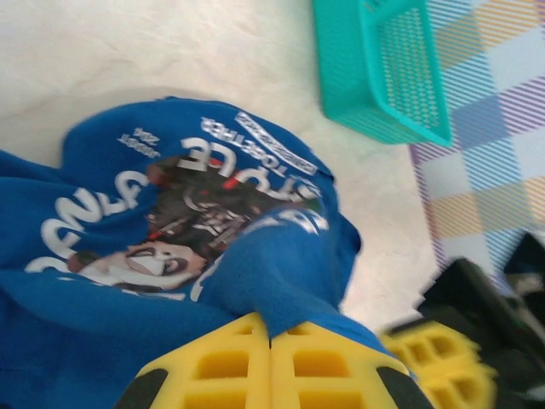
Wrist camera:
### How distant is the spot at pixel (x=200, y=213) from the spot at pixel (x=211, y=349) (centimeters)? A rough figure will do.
About 22 centimeters

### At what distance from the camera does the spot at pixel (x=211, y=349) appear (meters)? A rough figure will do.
About 0.07 meters

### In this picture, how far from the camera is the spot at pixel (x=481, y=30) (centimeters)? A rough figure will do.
About 65 centimeters

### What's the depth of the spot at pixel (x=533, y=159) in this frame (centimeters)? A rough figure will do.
About 61 centimeters

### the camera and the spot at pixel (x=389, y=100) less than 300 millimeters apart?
Nope

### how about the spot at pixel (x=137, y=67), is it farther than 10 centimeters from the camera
Yep

